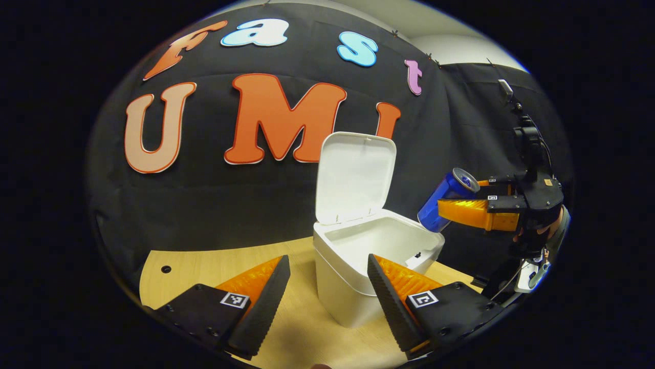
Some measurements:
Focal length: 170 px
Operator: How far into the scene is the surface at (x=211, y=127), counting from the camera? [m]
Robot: approximately 0.337 m
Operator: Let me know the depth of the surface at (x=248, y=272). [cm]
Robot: approximately 10.2 cm
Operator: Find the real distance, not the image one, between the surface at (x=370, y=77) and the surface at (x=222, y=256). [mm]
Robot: approximately 985 mm
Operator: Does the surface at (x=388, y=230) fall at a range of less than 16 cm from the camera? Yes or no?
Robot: no
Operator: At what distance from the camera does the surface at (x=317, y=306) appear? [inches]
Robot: approximately 14.0 in
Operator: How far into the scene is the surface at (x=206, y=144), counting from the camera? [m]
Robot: approximately 0.350 m
